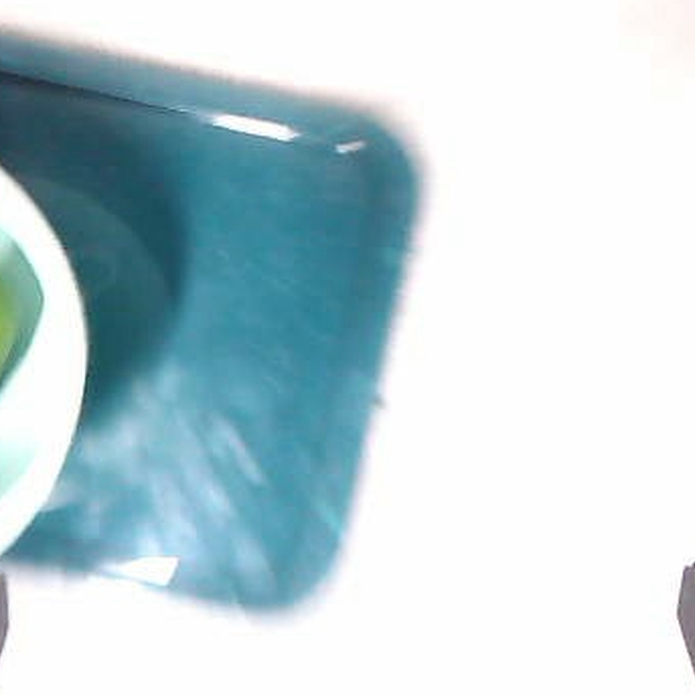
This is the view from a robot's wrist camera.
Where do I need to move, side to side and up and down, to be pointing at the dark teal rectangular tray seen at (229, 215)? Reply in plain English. In the wrist camera view, aligning the jaws with the dark teal rectangular tray takes a move of 3.4 centimeters to the left and 1.8 centimeters up.
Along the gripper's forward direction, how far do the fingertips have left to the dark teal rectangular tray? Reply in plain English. The forward offset of the dark teal rectangular tray from the gripper's fingertips along the gripper's axis is 16.6 centimeters.
